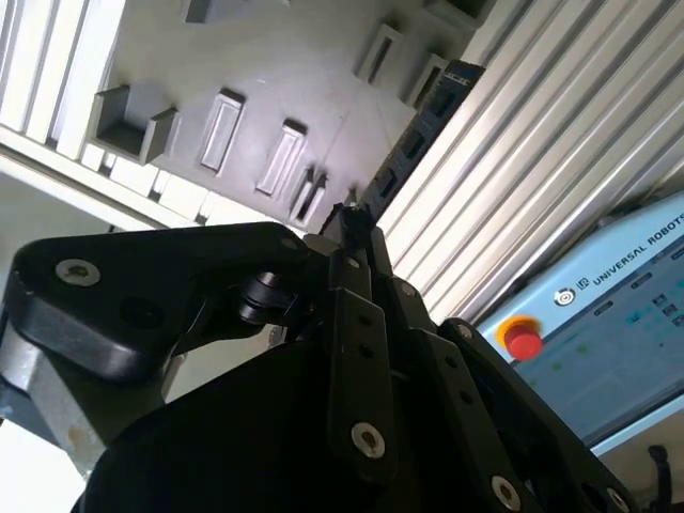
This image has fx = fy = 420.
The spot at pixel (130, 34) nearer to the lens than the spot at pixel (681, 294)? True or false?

true

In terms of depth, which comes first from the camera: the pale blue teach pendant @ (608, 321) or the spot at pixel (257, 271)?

It's the spot at pixel (257, 271).

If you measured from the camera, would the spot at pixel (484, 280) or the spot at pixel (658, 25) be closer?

The spot at pixel (658, 25) is the nearer one.

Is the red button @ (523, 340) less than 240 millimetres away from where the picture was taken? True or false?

false

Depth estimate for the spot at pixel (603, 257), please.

Estimated at 329 millimetres.

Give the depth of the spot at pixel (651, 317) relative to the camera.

It's 364 millimetres away.

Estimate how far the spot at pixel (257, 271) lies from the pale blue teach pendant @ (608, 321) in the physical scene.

It comes to 370 millimetres.

